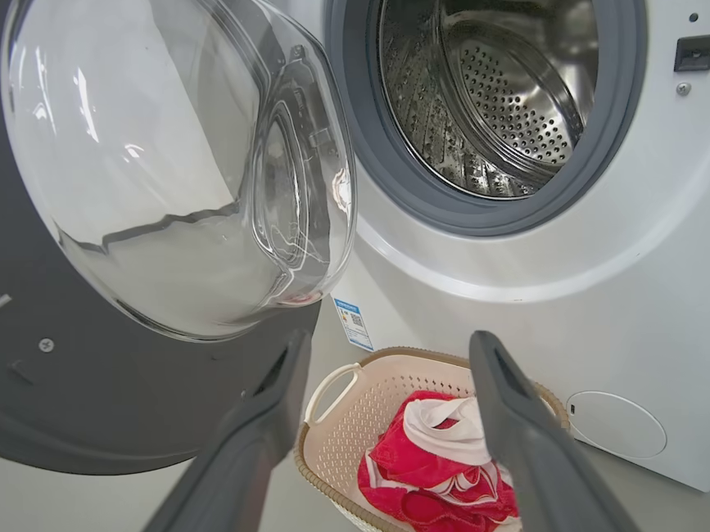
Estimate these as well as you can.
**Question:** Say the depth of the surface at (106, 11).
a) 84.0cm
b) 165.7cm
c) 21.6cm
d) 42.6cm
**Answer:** c)

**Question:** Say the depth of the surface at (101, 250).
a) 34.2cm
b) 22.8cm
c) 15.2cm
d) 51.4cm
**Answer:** b)

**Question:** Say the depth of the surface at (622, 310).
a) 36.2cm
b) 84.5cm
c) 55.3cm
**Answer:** a)

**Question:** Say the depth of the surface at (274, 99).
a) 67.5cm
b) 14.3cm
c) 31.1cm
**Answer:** c)

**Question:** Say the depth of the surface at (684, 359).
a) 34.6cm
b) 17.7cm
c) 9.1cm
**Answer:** a)

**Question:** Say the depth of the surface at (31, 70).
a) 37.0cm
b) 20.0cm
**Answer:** b)

